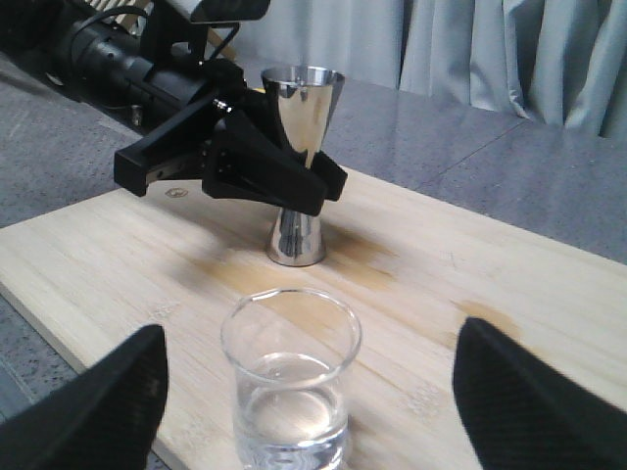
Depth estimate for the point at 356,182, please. 41.5 centimeters
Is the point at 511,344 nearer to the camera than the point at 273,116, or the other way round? the point at 511,344
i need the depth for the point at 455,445 19.8 centimeters
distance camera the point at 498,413 9.3 centimeters
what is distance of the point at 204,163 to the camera 28.4 centimeters
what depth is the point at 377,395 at 21.9 centimeters
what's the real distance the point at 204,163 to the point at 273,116 5.1 centimeters
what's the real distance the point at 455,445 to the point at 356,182 25.2 centimeters
